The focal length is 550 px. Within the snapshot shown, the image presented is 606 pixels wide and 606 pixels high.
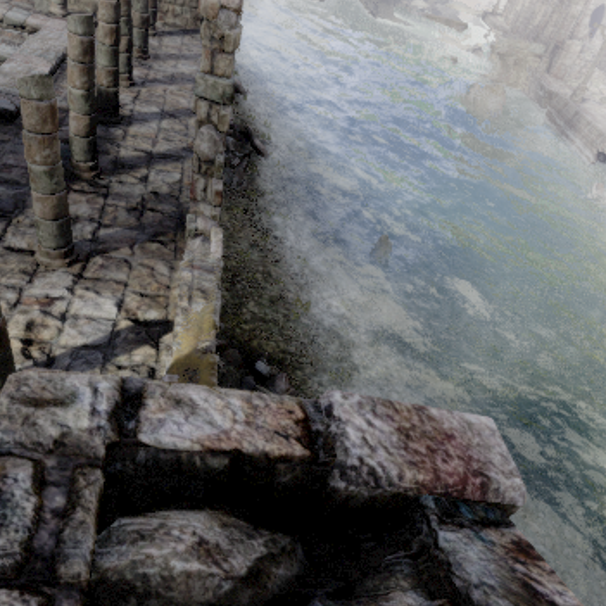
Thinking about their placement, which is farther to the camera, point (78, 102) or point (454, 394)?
point (454, 394)

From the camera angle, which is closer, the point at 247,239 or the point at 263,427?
the point at 263,427

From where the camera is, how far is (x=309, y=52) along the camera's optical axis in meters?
43.2

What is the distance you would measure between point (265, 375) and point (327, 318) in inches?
179

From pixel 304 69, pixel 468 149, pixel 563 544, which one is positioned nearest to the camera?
pixel 563 544

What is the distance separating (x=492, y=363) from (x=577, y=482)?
460cm

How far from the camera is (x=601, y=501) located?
535 inches

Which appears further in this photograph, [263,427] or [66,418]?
[263,427]

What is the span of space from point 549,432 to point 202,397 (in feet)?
52.7

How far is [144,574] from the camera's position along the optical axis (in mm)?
1022

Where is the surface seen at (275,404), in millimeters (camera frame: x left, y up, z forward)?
(77, -283, 1475)

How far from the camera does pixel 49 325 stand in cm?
930

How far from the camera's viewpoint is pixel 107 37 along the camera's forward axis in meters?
15.0

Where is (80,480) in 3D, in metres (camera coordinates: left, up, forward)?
(0.47, -0.38, 1.11)

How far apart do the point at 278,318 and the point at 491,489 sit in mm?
13968

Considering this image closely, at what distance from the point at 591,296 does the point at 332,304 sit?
12.3m

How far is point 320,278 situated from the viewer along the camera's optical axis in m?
18.2

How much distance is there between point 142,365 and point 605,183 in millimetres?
33632

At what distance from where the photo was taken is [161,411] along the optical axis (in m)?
1.36

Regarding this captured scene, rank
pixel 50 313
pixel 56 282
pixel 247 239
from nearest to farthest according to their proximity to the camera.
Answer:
pixel 50 313 < pixel 56 282 < pixel 247 239

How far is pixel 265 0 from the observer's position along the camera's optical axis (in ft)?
164

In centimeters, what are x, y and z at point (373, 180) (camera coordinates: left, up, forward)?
(-333, 562, 2739)

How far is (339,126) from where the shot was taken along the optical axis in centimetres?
3220
